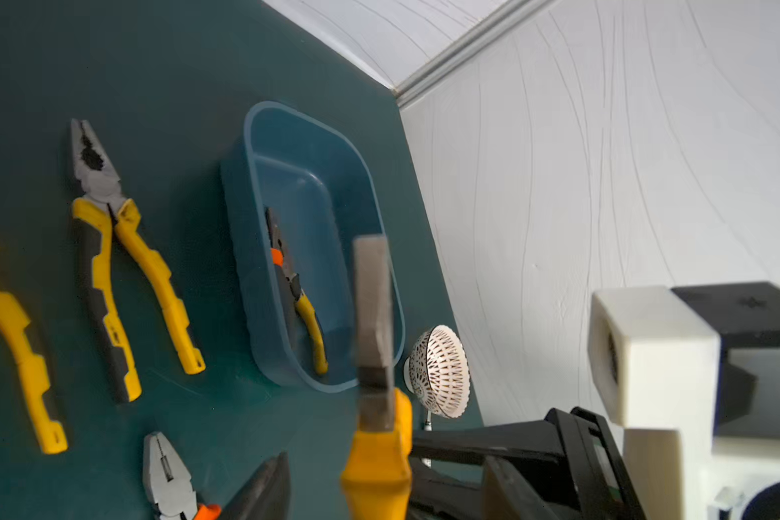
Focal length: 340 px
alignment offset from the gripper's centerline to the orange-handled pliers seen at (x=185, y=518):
Left by 128mm / down by 130mm.
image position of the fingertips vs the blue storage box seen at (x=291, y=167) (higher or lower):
Lower.
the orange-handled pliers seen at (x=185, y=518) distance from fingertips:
194mm.
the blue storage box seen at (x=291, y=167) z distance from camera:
373mm.
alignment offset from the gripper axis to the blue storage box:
Left by 107mm / up by 32mm.
